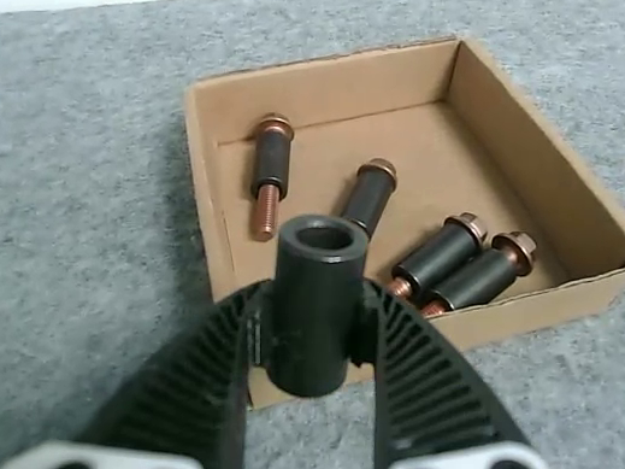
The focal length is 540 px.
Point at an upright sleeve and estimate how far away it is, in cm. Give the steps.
Location: (317, 299)
Edge pixels: (291, 394), (330, 217)
Size in the image = sqrt((330 - 291)**2 + (394 - 217)**2) = 181 px
Real size ~ 4.0 cm
Distance = focal length * real size / size in the image = 540 * 4.0 / 181 = 11.9 cm
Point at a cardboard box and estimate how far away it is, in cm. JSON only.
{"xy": [522, 166], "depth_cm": 25.9}
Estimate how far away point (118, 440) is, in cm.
7.6
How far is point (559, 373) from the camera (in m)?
0.202
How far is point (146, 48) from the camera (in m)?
0.362
